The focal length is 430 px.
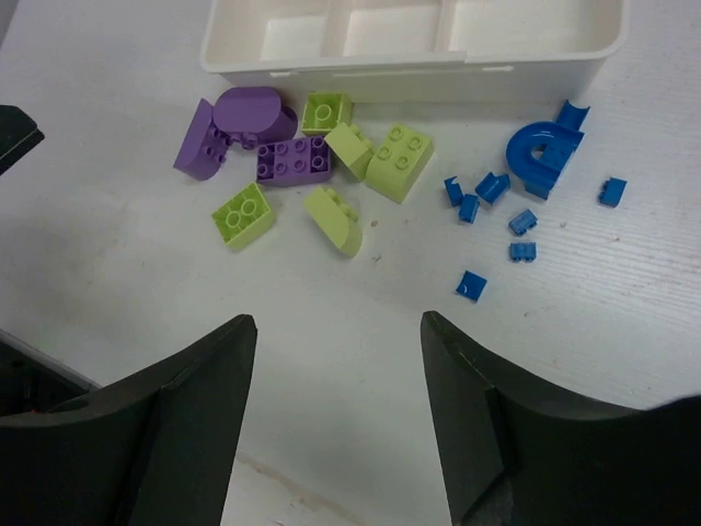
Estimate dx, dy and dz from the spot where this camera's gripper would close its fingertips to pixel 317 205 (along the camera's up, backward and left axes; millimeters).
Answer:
(62, -161, 20)

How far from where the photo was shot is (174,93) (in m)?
0.41

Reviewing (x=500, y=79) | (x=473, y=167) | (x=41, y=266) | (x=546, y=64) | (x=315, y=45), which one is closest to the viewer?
(x=546, y=64)

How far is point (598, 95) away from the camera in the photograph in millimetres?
289

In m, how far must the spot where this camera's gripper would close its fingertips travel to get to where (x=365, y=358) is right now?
0.17

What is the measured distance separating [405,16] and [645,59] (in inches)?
6.82

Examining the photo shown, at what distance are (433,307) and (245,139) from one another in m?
0.20

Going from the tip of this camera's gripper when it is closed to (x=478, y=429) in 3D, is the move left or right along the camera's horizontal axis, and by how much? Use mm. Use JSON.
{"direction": "right", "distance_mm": 30}

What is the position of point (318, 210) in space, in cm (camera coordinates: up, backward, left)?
(3.9, -30.9, 2.5)

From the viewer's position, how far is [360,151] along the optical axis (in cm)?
30.5

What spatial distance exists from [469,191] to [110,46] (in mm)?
408

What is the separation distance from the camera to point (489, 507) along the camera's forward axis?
7.9 centimetres

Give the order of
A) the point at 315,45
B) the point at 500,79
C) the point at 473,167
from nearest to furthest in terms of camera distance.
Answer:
1. the point at 500,79
2. the point at 473,167
3. the point at 315,45

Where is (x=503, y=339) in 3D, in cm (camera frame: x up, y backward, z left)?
(-4.8, -28.5, -9.9)

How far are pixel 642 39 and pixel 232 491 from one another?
0.43 meters

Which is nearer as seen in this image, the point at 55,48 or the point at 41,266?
the point at 41,266

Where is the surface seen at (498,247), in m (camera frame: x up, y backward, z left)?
(0.013, -0.295, -0.100)

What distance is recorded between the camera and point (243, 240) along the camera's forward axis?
0.35 m

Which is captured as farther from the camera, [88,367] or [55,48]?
[55,48]

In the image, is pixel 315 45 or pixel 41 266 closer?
pixel 315 45

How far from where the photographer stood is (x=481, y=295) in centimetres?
29.3

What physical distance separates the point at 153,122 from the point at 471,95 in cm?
29.6

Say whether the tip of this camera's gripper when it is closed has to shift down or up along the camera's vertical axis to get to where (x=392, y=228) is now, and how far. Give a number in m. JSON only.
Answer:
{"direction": "up", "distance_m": 0.047}

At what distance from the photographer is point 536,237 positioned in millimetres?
288

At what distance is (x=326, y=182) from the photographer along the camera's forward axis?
345 millimetres

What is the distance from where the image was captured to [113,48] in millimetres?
449

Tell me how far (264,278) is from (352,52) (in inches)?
7.80
